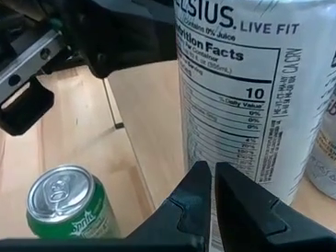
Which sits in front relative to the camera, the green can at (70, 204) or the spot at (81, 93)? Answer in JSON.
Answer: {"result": "green can at (70, 204)"}
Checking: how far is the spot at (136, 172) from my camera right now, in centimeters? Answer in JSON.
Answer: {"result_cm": 41}
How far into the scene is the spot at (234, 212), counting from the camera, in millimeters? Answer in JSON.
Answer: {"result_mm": 79}
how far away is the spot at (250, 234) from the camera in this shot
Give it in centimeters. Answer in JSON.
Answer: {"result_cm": 7}
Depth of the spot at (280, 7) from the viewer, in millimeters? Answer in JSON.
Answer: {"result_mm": 72}
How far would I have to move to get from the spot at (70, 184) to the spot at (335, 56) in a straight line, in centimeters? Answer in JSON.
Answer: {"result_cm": 22}
